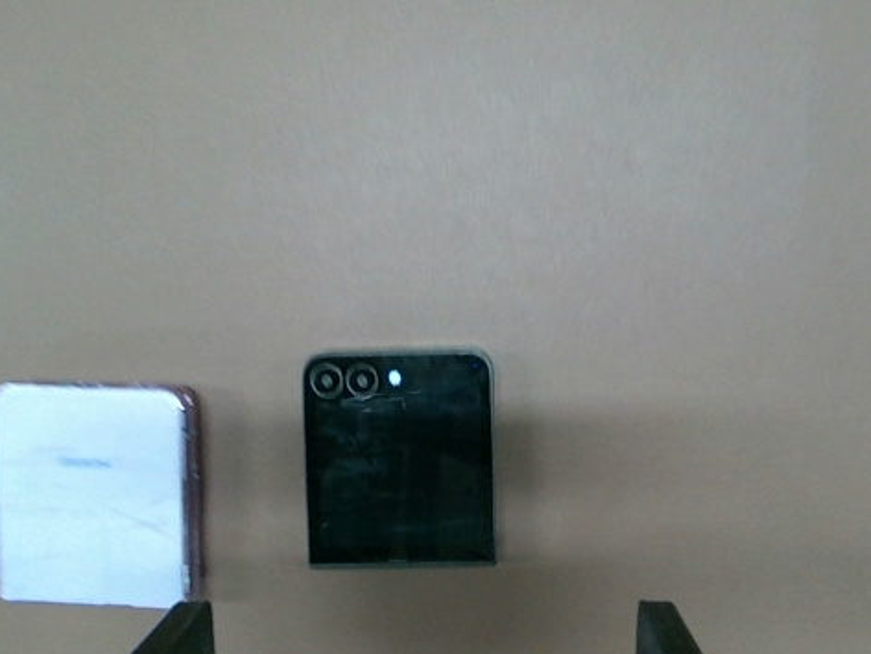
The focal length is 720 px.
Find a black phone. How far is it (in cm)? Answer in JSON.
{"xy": [399, 459], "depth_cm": 26.7}
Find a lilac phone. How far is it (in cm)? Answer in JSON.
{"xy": [87, 494], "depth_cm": 26.9}
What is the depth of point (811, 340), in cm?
27.4
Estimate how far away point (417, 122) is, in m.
0.270
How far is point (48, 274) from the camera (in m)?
0.277
